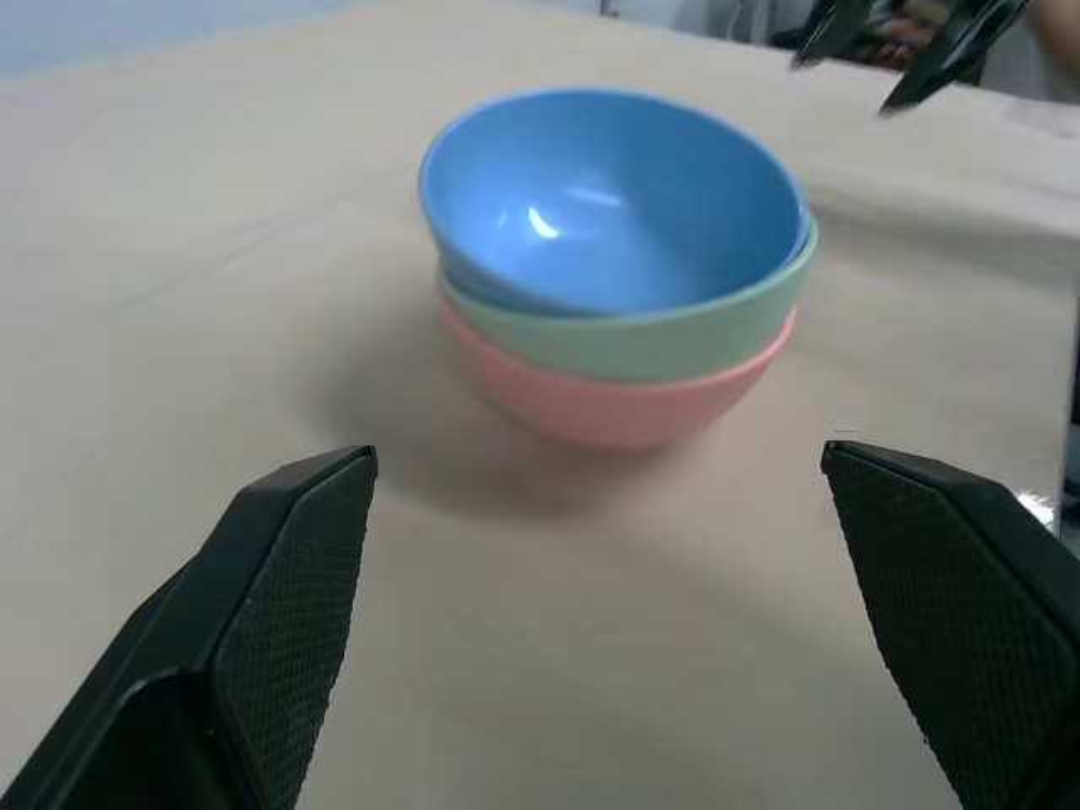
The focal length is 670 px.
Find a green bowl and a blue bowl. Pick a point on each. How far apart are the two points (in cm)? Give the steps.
Green bowl: at (692, 341), depth ≈ 19.3 cm
Blue bowl: at (579, 203), depth ≈ 28.7 cm
Gap in the image plane ≈ 7.4 cm
Depth gap = 28.7 − 19.3 = 9.4 cm
Total distance = √(gap in the image plane² + depth gap²) = √(7.4² + 9.4²) = 12.0 cm
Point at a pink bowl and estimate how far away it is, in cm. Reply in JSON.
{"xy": [576, 409], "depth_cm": 21.8}
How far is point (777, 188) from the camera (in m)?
0.242
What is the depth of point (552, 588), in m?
0.206
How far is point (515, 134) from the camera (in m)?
0.267
